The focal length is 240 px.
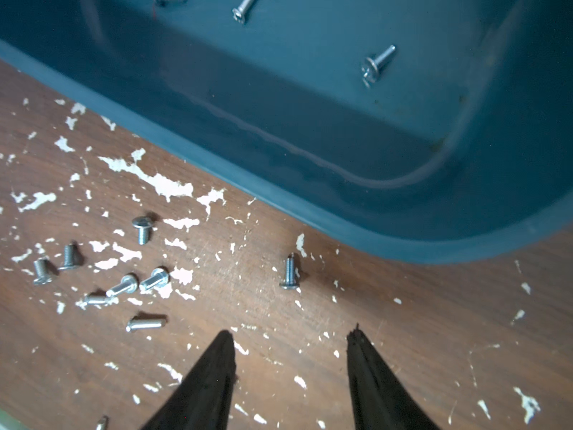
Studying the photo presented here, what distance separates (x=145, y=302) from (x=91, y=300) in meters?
0.036

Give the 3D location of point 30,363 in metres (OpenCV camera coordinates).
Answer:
(-0.198, 0.107, 0.189)

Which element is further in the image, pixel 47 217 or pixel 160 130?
pixel 47 217

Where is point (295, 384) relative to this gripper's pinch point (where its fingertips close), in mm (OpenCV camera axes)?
(4, 48, 53)

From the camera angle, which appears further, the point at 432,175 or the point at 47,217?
the point at 47,217

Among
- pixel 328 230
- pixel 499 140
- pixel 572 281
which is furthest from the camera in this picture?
pixel 572 281

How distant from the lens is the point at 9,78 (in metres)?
0.162

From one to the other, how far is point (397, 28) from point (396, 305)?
0.131 meters

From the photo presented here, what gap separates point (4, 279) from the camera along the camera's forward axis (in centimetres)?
18.4

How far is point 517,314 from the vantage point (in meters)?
0.121

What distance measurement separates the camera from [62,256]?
17.2 centimetres

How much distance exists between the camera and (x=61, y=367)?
0.184m

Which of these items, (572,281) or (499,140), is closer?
(499,140)

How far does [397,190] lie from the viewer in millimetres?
119

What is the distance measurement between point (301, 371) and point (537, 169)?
0.142 m

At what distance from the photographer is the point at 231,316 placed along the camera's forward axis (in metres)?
0.152

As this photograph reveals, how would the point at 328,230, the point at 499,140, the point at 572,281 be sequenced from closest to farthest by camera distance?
the point at 328,230 → the point at 499,140 → the point at 572,281

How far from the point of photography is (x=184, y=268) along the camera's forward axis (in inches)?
6.06

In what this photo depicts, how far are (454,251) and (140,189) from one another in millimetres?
166

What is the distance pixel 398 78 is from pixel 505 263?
0.330 feet

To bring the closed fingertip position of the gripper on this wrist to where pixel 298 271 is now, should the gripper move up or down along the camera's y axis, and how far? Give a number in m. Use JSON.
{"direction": "up", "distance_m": 0.018}

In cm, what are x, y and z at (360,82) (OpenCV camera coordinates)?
(3.7, -6.2, 11.9)

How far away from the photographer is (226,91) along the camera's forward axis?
0.132 meters

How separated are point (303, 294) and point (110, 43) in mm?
178

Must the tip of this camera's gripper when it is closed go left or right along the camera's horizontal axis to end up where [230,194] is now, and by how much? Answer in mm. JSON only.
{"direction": "left", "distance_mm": 34}

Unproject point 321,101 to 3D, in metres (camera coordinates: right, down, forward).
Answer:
(0.018, -0.055, 0.124)

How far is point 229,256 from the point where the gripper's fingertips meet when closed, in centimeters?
6.7
